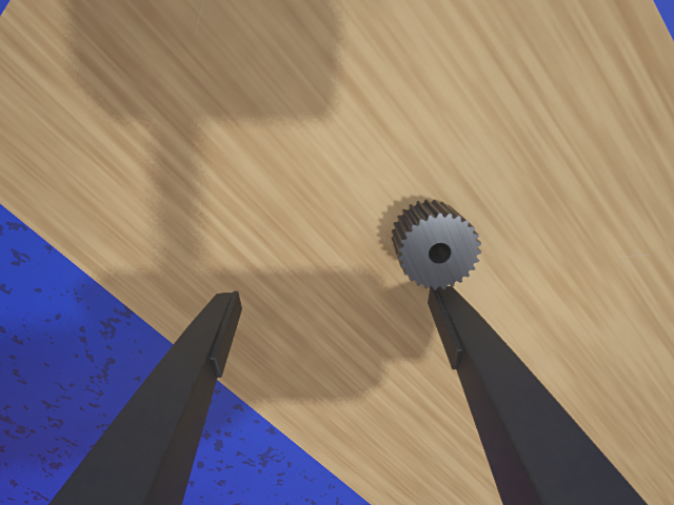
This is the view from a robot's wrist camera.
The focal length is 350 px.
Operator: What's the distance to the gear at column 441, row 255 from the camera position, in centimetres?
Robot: 11.7
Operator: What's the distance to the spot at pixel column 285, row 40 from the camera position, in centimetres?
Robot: 10.9
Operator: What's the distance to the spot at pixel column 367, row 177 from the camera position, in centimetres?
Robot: 12.4
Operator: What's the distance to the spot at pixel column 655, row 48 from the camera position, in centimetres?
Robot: 10.7
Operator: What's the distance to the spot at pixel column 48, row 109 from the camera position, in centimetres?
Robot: 11.9
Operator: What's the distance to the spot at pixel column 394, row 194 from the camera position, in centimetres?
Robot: 12.5
